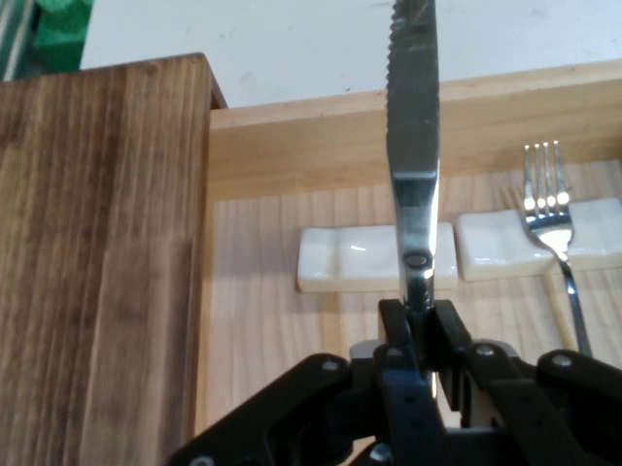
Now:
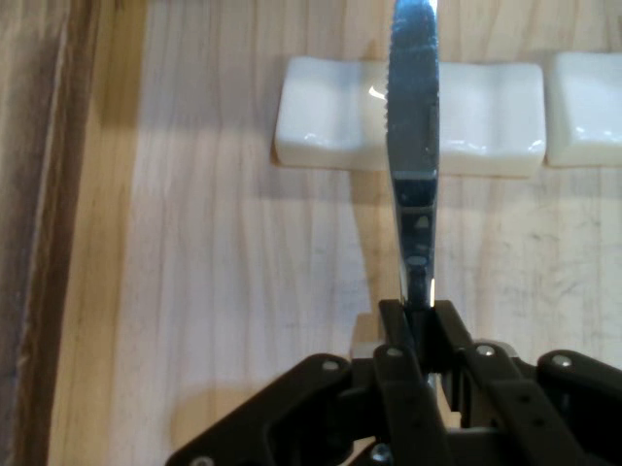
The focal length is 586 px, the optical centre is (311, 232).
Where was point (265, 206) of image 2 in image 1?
[294, 319]
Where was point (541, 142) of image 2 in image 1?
[455, 266]
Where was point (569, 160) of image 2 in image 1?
[475, 277]
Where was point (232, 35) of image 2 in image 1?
[267, 217]
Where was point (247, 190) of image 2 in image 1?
[282, 310]
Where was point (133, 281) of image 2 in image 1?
[214, 373]
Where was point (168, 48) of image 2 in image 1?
[228, 228]
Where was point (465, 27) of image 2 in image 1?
hidden
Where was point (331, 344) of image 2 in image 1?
hidden
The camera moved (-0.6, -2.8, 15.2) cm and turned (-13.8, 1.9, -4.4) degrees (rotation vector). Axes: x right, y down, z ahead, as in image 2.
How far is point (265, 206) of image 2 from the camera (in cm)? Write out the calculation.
Match in image 1: (294, 319)
Lens distortion: small
Corrected for the turn = (294, 319) rotated by (13.8, -1.9, 4.4) degrees = (273, 175)
Parallax in y = 175 − 206 = -31 px
Pixels from centre = 175 − 232 = -57 px
Depth = (focal length × move down − pixels from centre × move ahead) / parallax = (586 × (-2.8) − (-57) × 15.2) / (-31) = (-1640.8 − (-866.4)) / (-31) = -774.4 / (-31) = 25.0 cm
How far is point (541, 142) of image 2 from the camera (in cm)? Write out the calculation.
Match in image 1: (455, 266)
Lens distortion: small
Corrected for the turn = (455, 266) rotated by (13.8, -1.9, 4.4) degrees = (439, 134)
Parallax in x = 439 − 541 = -102 px
Pixels from centre = 439 − 311 = 128 px
Depth = (focal length × move right − pixels from centre × move ahead) / parallax = (586 × (-0.6) − 128 × 15.2) / (-102) = (-351.6 − 1945.6) / (-102) = -2297.2 / (-102) = 22.5 cm
